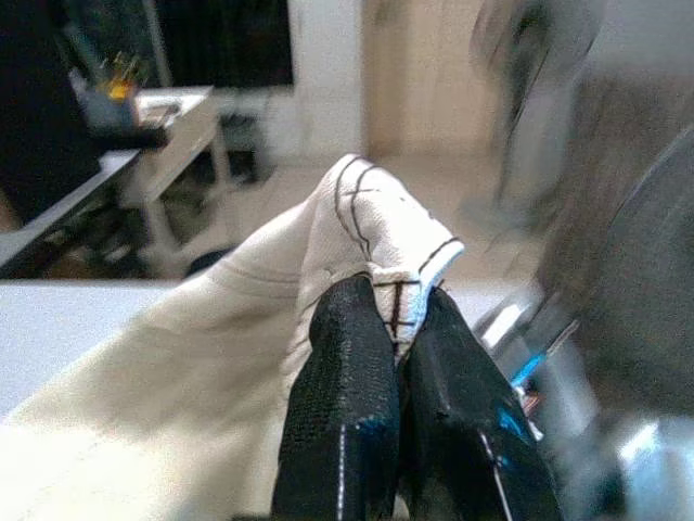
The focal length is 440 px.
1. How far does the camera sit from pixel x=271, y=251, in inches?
~5.0 in
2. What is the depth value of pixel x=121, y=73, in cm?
~103.2 cm
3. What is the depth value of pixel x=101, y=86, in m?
~0.991 m
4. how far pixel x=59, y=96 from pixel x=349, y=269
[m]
~0.960 m
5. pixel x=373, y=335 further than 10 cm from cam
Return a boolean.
false
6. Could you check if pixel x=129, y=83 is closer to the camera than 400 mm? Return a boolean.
false
